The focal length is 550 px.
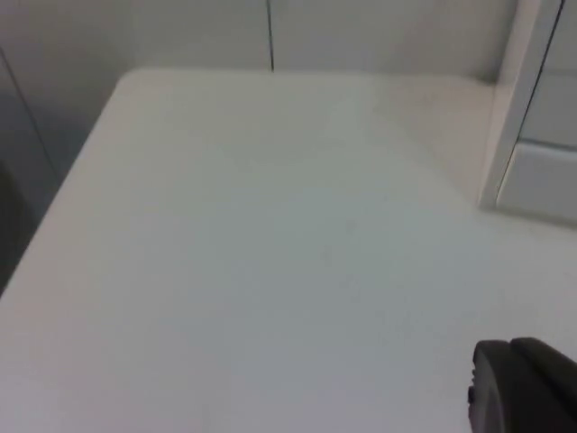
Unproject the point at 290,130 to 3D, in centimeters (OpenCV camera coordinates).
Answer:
(-0.1, -12.0, 69.4)

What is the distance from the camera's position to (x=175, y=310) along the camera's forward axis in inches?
19.77

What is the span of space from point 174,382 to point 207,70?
1.618ft

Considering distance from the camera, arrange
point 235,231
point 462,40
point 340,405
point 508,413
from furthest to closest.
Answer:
point 462,40, point 235,231, point 340,405, point 508,413

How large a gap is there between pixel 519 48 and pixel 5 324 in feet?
1.727

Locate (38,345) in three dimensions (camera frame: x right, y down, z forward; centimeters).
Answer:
(-21.8, 10.3, 47.9)

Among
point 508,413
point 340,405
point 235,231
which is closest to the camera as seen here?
point 508,413

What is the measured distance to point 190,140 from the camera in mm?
683

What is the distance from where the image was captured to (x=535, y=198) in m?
0.556

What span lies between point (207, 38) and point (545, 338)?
1.850 ft

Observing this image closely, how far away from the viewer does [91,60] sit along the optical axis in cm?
80.7

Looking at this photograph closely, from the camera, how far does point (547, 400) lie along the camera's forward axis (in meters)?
0.091

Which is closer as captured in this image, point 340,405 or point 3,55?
point 340,405

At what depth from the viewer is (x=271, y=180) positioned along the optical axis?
62.7 centimetres

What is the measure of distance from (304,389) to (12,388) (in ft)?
0.775

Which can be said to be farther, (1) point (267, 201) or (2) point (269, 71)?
(2) point (269, 71)

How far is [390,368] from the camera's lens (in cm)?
45.7

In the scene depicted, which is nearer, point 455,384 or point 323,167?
point 455,384

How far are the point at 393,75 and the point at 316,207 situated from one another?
0.942ft

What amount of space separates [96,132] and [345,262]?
37.1 cm

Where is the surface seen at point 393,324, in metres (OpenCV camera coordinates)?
(0.090, 0.086, 0.488)

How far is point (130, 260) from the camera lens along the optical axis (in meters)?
0.546

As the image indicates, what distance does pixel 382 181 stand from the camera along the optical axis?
24.47 inches
